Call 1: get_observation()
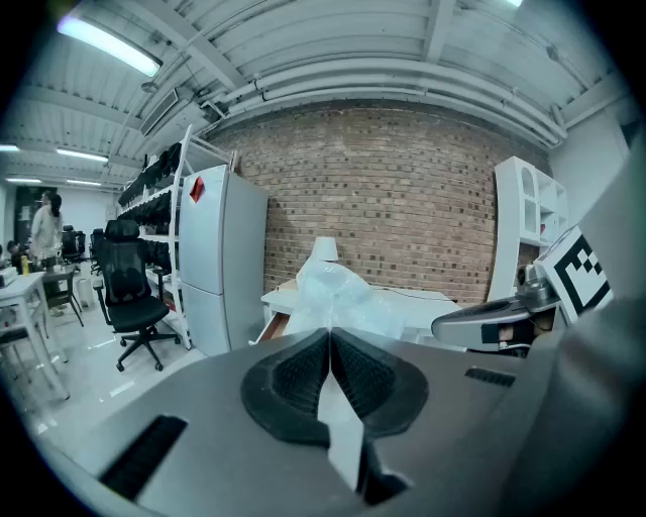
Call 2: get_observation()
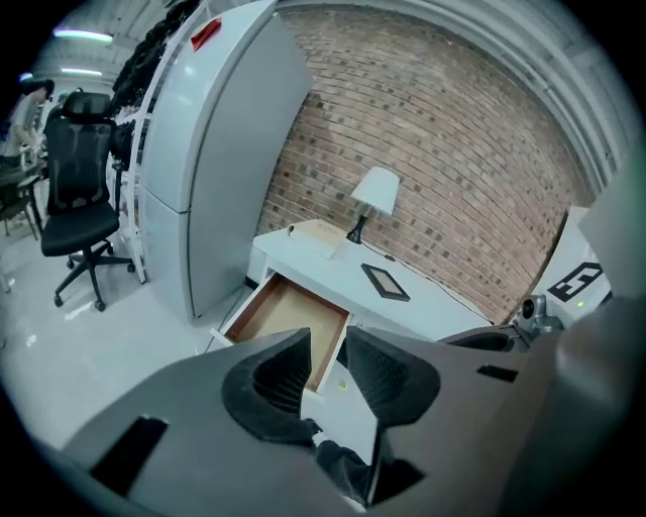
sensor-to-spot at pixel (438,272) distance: 32.9 in
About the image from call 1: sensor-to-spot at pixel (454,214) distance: 41.0 in
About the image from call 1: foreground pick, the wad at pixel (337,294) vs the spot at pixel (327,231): The wad at pixel (337,294)
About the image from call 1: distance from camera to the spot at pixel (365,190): 46.7 in
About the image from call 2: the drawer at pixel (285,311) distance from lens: 20.0 in
